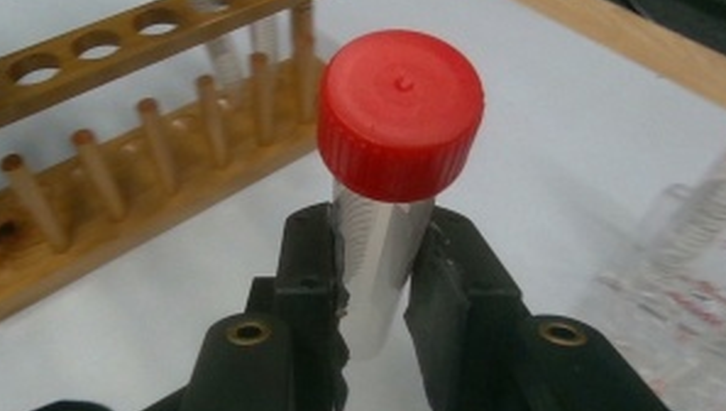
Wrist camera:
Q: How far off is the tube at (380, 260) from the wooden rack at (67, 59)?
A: approx 21.1 centimeters
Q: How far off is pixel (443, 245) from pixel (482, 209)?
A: approx 22.0 centimeters
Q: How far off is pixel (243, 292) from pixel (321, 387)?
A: approx 18.9 centimeters
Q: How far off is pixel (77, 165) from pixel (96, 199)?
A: approx 3.0 centimeters
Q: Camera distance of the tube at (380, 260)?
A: Estimated at 8.5 centimeters.
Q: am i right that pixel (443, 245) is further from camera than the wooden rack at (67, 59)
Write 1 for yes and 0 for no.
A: 0
